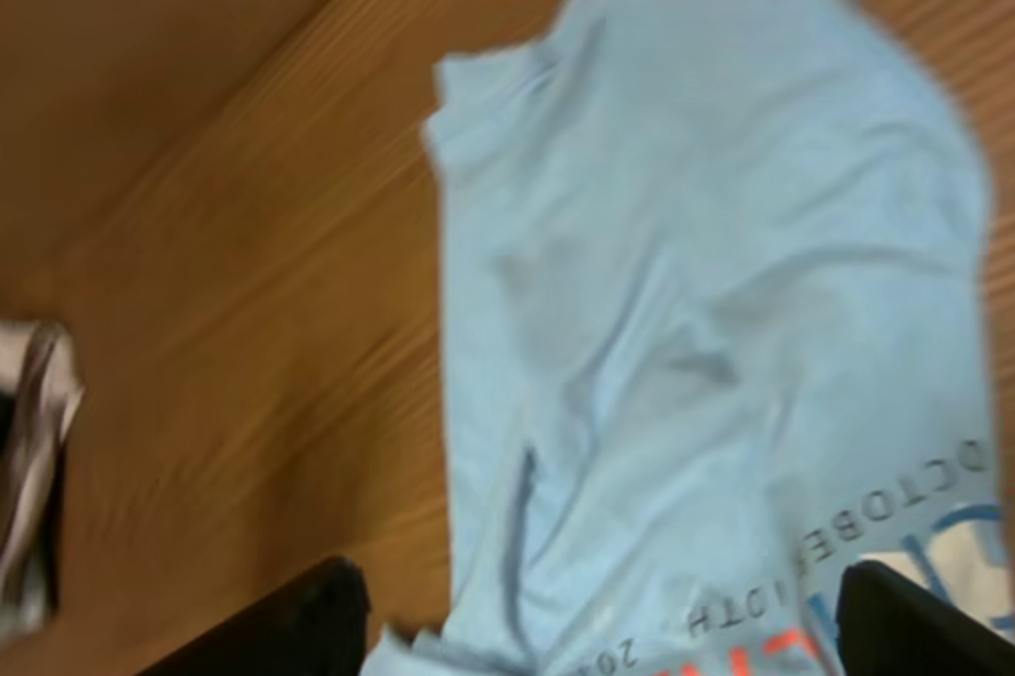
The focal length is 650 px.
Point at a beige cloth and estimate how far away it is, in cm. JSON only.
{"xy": [18, 351], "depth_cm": 55.6}
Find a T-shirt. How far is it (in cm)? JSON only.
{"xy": [710, 168], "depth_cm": 36.9}
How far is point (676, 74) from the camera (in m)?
0.38
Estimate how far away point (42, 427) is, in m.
0.57
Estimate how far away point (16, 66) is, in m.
0.43
